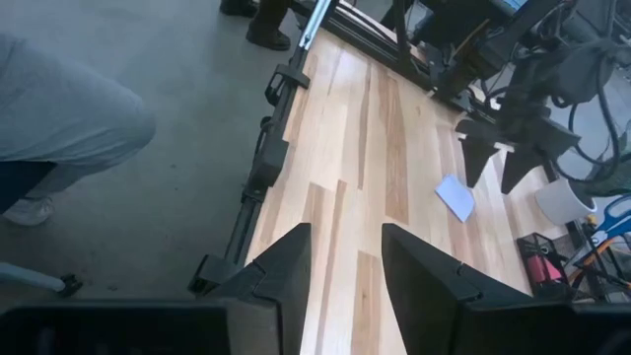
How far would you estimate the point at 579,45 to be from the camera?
39.3 centimetres

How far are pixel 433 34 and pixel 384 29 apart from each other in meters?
0.47

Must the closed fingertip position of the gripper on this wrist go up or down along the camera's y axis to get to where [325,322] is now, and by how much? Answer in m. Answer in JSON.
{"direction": "down", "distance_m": 0.142}

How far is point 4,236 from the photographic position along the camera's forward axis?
943 mm

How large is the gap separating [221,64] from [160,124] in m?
0.55

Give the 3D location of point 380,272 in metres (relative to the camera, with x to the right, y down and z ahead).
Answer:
(0.085, 0.125, 0.427)

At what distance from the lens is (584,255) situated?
572mm

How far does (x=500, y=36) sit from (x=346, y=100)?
0.35 m

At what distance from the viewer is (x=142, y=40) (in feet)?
5.12

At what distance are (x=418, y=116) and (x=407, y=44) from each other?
166 millimetres

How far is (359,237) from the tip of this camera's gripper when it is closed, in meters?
0.34

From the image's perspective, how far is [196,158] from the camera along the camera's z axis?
4.483 feet

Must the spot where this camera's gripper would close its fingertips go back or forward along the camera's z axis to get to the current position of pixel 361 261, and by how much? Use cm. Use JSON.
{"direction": "forward", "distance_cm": 31.3}

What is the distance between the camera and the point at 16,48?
0.45 m

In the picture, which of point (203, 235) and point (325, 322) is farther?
point (203, 235)

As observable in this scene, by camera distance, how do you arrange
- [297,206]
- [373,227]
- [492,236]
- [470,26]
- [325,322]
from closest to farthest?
[325,322] → [297,206] → [373,227] → [492,236] → [470,26]

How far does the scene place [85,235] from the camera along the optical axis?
40.88 inches

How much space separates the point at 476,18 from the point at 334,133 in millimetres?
918

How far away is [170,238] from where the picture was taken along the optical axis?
114.9 centimetres

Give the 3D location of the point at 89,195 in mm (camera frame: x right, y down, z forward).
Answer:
(-792, 59, 1104)

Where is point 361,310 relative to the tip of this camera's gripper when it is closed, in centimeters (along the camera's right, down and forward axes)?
(4.3, 14.0, 27.5)

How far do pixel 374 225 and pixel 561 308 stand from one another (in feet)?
1.43

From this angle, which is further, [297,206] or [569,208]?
[569,208]

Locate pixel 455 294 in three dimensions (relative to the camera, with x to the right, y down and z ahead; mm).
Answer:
(27, 22, 61)

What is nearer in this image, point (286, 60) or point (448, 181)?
point (448, 181)

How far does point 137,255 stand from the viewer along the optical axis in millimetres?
1073

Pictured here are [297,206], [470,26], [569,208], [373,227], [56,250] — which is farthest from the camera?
[470,26]
